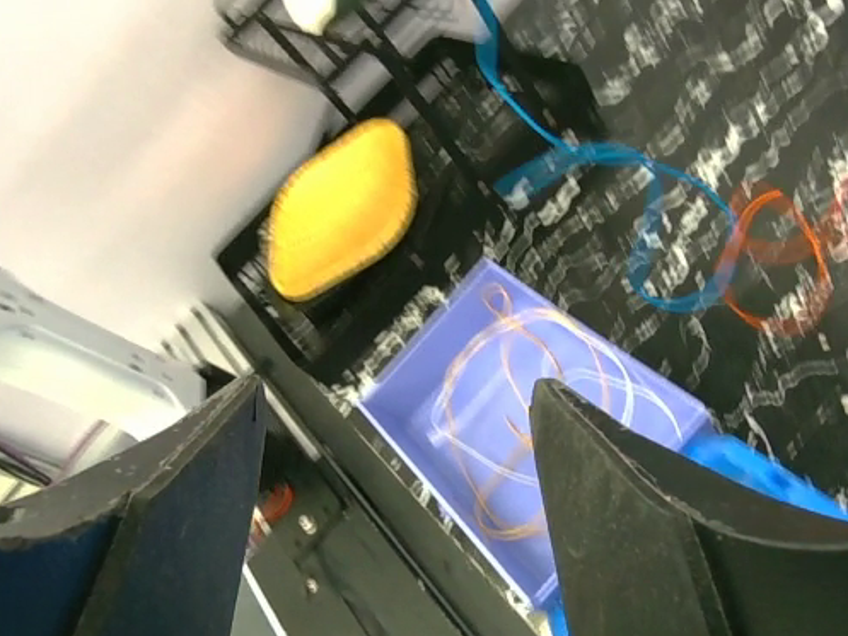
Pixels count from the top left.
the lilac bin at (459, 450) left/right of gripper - right
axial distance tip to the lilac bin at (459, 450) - 7.5 inches
